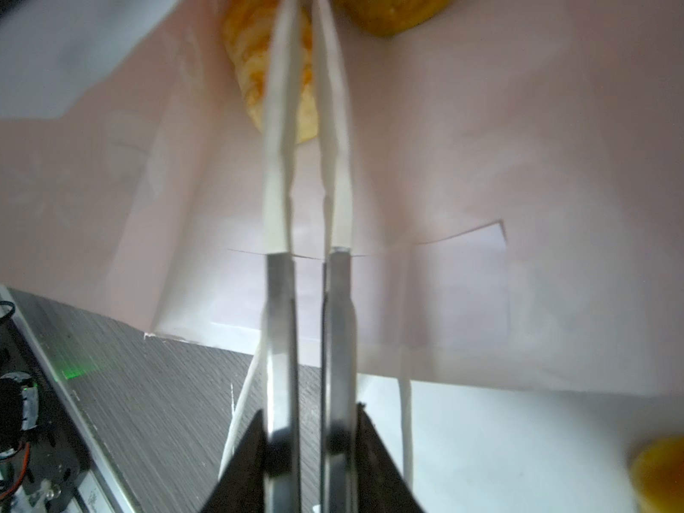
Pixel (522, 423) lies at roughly 16.3 cm from the camera.
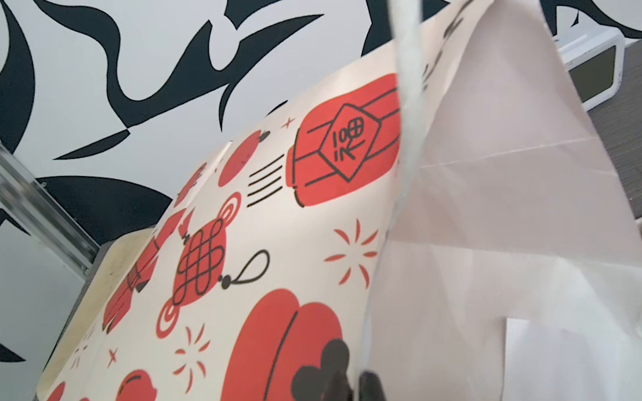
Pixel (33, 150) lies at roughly 51.4 cm from the camera.
